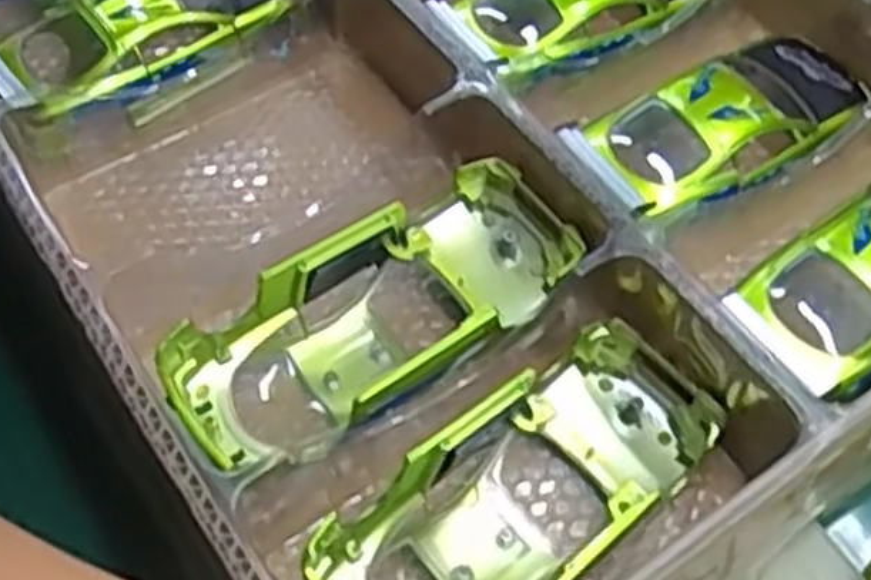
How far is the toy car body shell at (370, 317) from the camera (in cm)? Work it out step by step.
Endpoints: (185, 428), (544, 204)
Real size ≈ 13.3 cm
Size in pixels = sqrt((544 - 185)^2 + (428 - 204)^2) = 423 px
Focal length ≈ 1110 px
Distance = focal length * real size / size in pixels = 1110 * 13.3 / 423 = 34.9 cm
